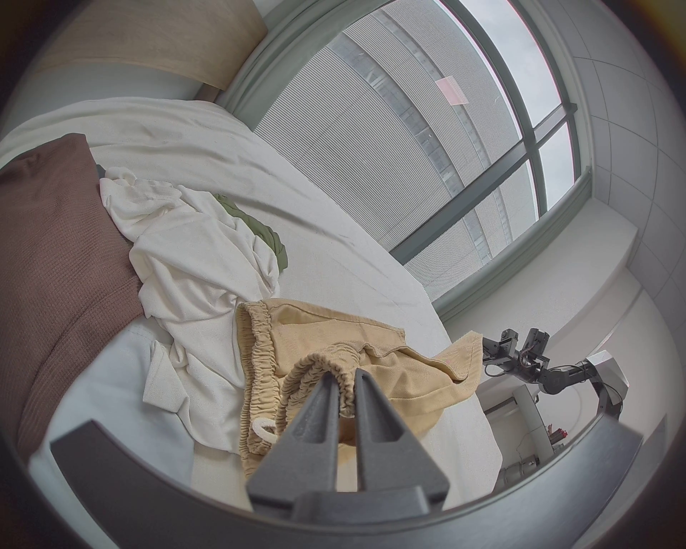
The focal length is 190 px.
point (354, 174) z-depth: 1089 millimetres
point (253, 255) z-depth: 223 millimetres
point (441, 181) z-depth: 1176 millimetres
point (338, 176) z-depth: 1084 millimetres
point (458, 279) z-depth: 1657 millimetres
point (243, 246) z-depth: 216 millimetres
